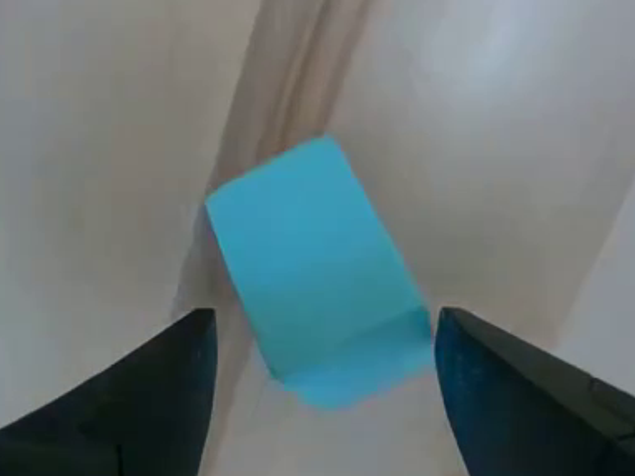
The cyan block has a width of 3.0 centimeters.
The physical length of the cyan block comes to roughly 5.0 centimeters.
